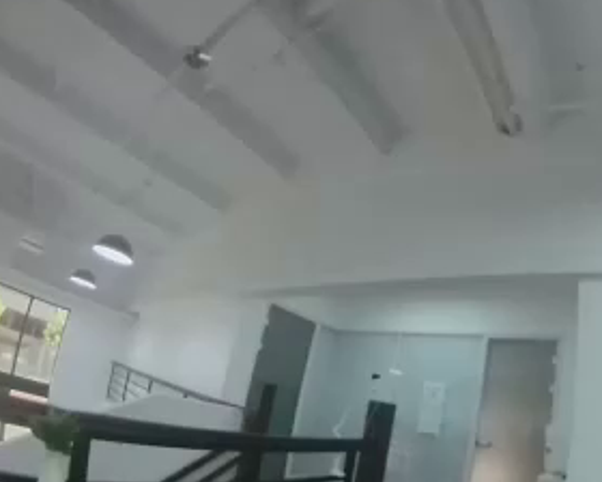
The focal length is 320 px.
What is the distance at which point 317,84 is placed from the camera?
3491mm

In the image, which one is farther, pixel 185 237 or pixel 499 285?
pixel 185 237

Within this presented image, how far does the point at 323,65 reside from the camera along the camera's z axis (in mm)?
3053

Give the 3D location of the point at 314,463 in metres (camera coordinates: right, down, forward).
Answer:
(-0.024, 3.435, 4.482)

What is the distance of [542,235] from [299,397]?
4.565 m

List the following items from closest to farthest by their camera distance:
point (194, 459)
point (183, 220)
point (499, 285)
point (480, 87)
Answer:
point (499, 285)
point (480, 87)
point (194, 459)
point (183, 220)

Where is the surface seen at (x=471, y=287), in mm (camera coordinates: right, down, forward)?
(1289, 311, 2263)

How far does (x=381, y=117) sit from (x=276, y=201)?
1.958 m

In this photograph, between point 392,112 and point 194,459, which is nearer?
point 194,459

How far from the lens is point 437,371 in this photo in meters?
4.128

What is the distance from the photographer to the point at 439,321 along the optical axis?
4.399 m

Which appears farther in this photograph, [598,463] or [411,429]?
[411,429]

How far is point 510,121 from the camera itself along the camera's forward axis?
7.934ft

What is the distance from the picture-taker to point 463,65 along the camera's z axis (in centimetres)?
252.4

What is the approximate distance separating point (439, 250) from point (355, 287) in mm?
902

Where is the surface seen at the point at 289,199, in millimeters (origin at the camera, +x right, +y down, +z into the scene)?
(-161, -553, 4630)

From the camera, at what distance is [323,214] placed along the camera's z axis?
12.715 ft

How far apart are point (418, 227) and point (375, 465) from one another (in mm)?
2040

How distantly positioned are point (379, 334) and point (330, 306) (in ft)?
3.152

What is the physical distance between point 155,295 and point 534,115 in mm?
6821

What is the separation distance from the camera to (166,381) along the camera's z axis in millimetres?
5308

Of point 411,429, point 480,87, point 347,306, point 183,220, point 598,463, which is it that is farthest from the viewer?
point 183,220

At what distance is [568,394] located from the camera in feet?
8.782
